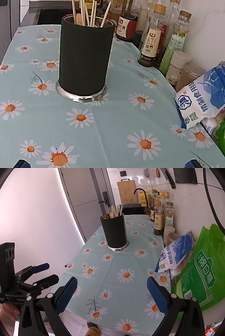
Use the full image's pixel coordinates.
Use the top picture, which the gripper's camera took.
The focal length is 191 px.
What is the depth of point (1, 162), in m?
0.26
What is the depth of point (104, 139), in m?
0.34
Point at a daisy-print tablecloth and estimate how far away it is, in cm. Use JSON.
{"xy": [108, 144], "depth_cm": 33.2}
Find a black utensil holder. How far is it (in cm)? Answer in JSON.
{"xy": [84, 59], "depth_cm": 35.4}
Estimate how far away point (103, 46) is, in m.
0.35
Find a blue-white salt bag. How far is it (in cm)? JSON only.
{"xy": [206, 94], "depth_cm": 39.6}
